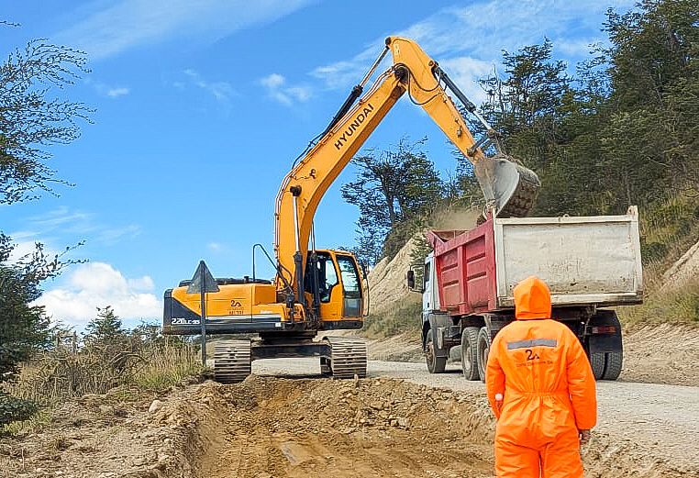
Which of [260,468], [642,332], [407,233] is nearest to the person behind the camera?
[260,468]

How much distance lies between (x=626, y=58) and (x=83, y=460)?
1163 inches

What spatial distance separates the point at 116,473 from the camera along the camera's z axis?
7164 mm

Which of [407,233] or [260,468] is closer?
[260,468]

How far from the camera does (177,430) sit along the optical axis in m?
9.82

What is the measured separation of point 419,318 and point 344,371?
21062 millimetres

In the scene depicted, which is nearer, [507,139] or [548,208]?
[548,208]

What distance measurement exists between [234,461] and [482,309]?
6.05 meters

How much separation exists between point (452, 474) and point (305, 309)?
28.7 feet

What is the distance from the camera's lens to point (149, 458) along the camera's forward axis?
26.3 feet

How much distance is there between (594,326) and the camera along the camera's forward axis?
1380 centimetres

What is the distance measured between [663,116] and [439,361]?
1422 centimetres

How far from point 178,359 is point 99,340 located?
204 cm

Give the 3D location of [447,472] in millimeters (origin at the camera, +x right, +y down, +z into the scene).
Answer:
(981, 2340, 8445)

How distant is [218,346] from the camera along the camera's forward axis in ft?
53.2

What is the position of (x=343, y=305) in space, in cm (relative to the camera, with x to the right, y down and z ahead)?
(-12, 138, 1738)

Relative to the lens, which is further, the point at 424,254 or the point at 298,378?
the point at 424,254

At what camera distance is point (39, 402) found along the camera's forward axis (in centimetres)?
1220

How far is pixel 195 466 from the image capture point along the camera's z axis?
886cm

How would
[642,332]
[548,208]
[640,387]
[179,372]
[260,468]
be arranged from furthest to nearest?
[548,208] → [642,332] → [179,372] → [640,387] → [260,468]

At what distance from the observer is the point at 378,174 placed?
55469 mm

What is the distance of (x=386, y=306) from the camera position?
4438cm

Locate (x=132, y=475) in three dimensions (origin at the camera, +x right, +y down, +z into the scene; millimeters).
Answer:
(-1816, 1981, 7039)
